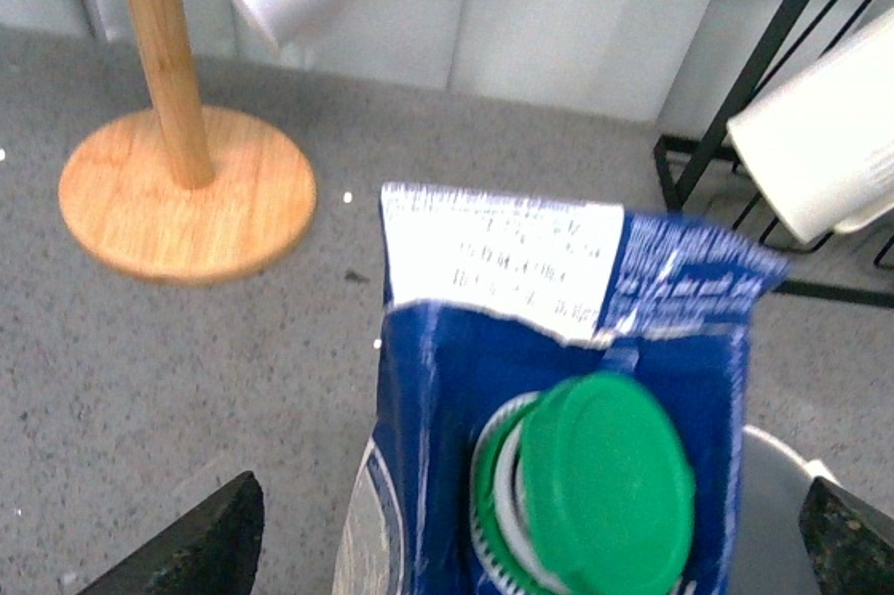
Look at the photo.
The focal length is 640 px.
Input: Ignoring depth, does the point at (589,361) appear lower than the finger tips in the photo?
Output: no
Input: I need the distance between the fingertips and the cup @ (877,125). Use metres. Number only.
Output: 0.307
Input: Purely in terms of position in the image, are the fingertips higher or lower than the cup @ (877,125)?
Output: lower
